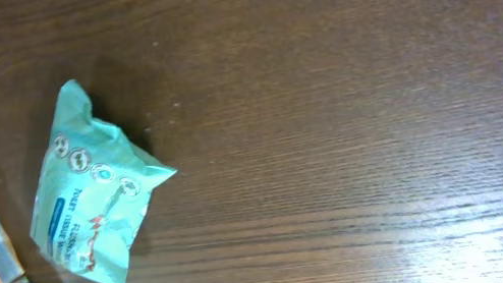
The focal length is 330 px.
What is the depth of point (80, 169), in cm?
18.5
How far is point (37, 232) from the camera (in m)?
0.21
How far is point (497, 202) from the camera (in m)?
0.19
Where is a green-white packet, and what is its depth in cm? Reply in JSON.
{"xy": [102, 174], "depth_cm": 18.4}
